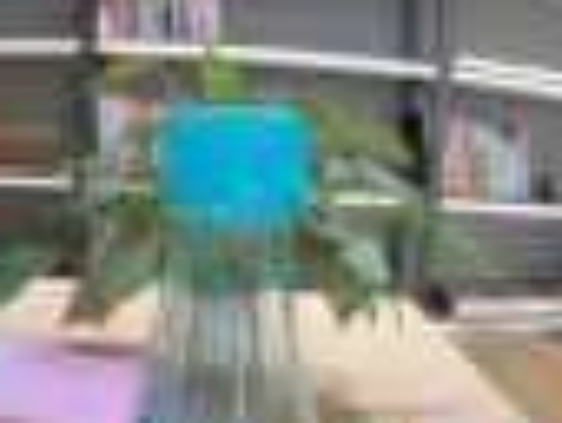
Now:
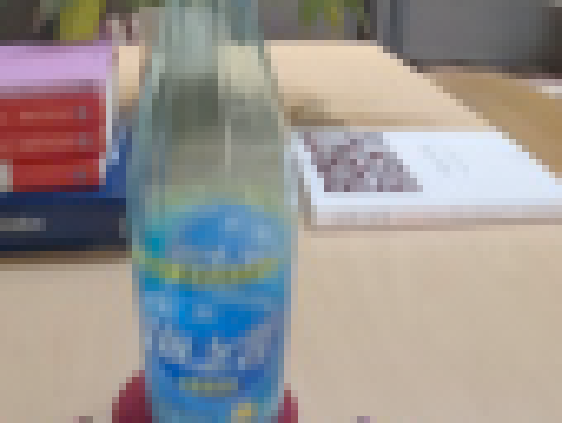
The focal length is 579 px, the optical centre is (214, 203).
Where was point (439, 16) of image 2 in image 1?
[467, 236]
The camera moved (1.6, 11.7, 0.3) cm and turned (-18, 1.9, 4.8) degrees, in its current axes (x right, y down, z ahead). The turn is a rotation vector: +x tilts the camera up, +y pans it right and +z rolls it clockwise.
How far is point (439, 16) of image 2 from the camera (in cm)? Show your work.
Same point in image 1: (467, 236)
Lens distortion: too large to triangulate
Estimated depth ≈ 204.0 cm
